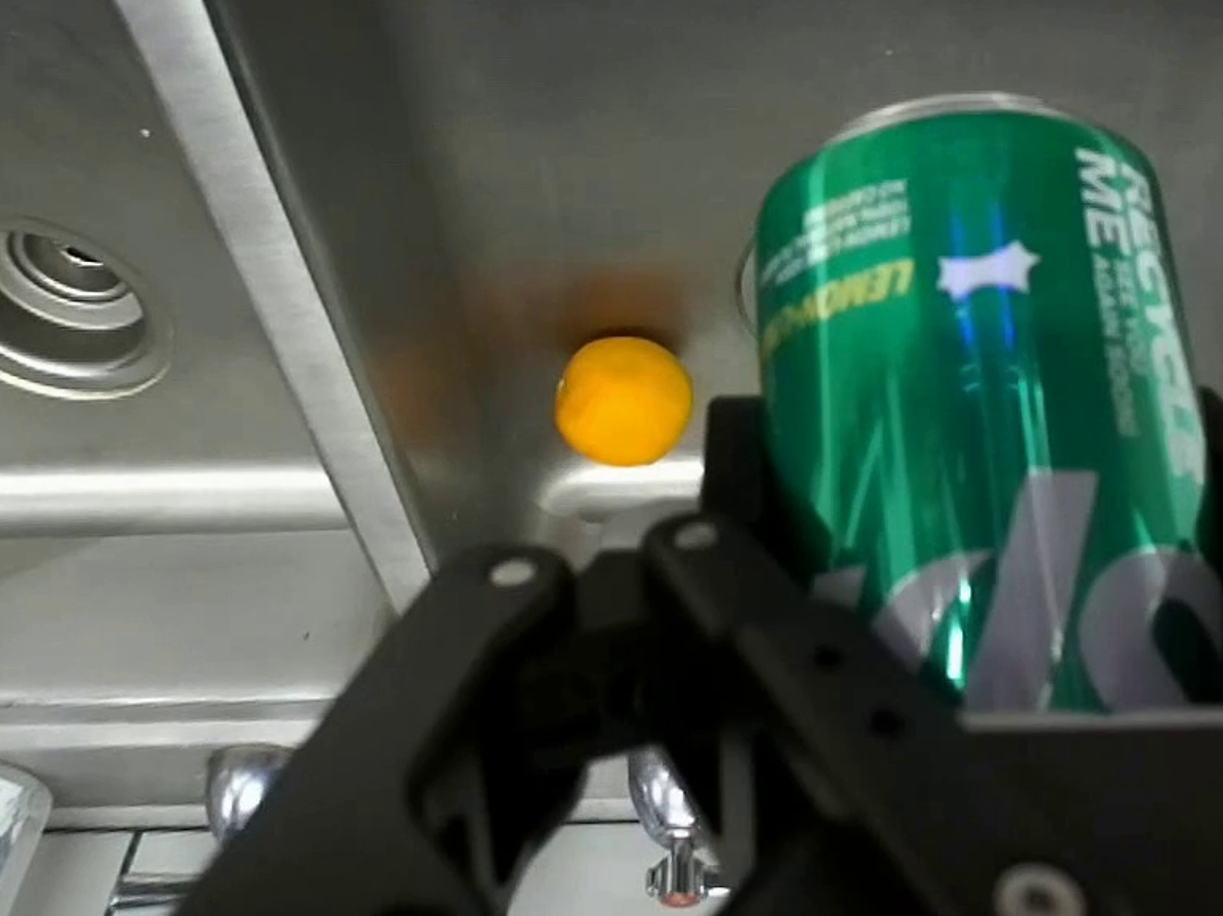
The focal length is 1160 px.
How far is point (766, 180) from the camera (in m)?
0.481
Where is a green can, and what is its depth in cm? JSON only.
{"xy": [974, 354], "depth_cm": 13.1}
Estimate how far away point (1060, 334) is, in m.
0.132
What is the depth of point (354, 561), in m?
0.579
